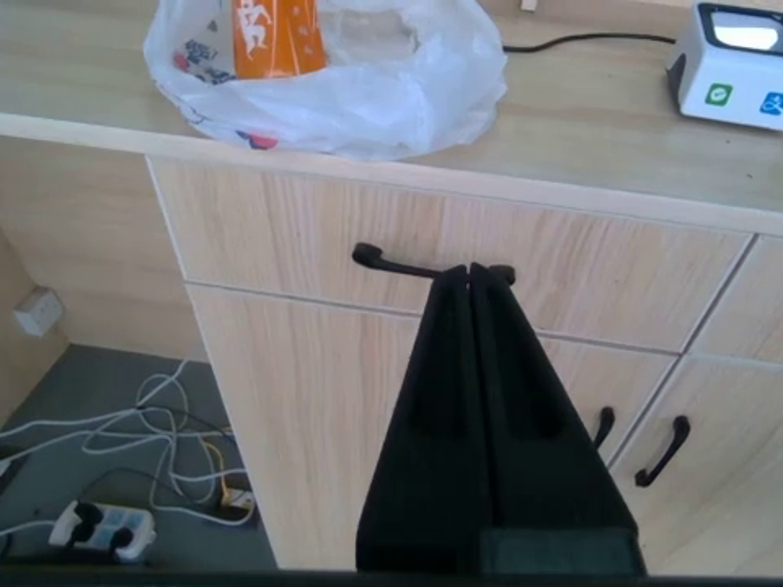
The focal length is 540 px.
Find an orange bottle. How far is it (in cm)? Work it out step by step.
Location: (279, 51)
Opposite edges: (233, 40), (319, 36)
Span in the image = √((319 - 233)² + (40 - 36)²) = 86 px
Physical span ≈ 5.9 cm
Depth = focal length · physical span / span in the image = 540 · 5.9 / 86 = 37.0 cm
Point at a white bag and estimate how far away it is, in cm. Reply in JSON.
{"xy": [406, 90], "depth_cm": 30.2}
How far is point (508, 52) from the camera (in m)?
0.515
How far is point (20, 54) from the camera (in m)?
0.454
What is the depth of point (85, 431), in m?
1.182
